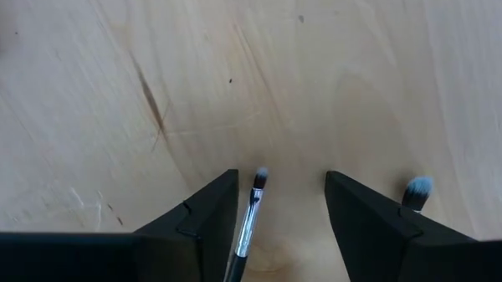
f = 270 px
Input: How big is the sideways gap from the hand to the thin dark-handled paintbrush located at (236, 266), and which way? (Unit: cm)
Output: left: 1.9
